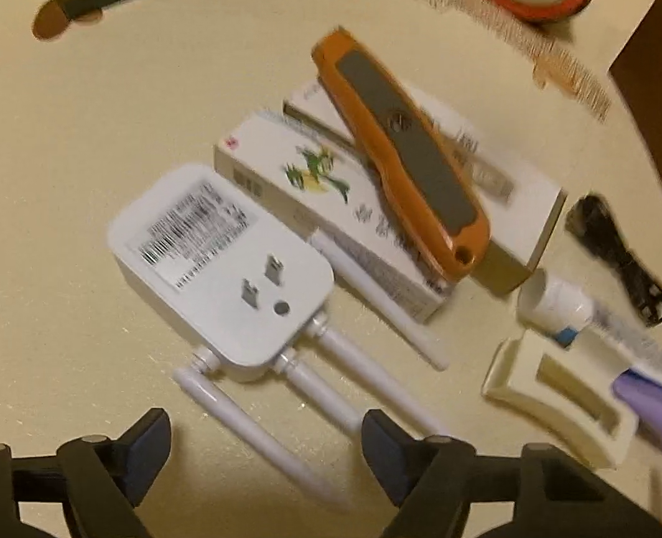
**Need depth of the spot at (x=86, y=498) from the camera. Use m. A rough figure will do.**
About 0.07 m.

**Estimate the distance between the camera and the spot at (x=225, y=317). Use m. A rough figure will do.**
Around 0.17 m.

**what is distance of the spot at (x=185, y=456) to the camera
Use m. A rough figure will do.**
The spot at (x=185, y=456) sits about 0.17 m away.

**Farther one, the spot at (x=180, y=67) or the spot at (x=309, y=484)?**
The spot at (x=180, y=67) sits farther back.

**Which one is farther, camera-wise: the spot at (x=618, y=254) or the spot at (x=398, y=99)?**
the spot at (x=618, y=254)

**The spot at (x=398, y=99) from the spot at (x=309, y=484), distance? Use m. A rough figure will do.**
Straight line: 0.17 m.

